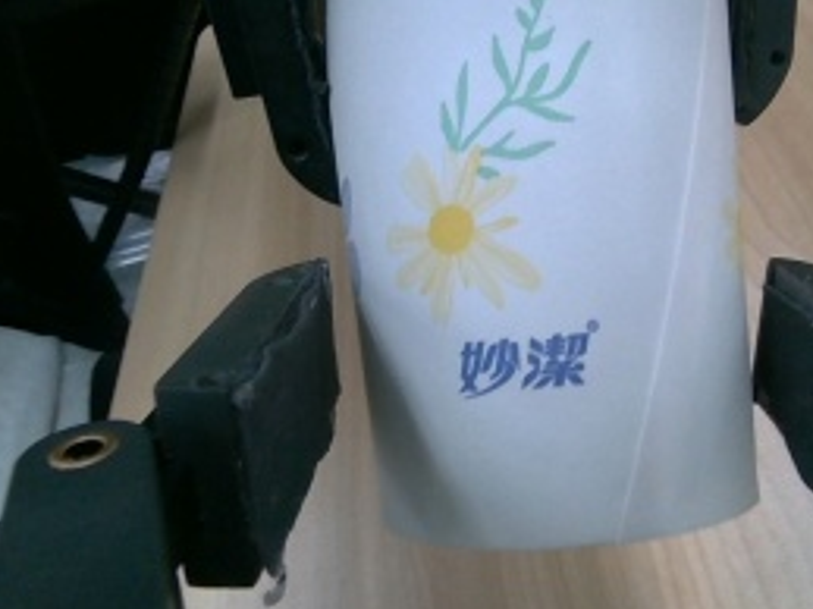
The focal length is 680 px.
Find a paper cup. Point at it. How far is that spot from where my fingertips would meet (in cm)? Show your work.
Where the fingertips would meet: at (545, 321), depth ≈ 11.2 cm
Paper cup: at (528, 14), depth ≈ 6.7 cm
Ahead = object depth − fingertip depth = 6.7 − 11.2 = -4.5 cm
Right of the fingertips ≈ -0.5 cm
Down from the fingertips ≈ -3.4 cm
Total distance = √(ahead² + right² + down²) = √((-4.5)² + (-0.5)² + (-3.4)²) = 5.7 cm
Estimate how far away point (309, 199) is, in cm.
31.1
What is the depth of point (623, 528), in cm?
7.9
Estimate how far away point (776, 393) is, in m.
0.089
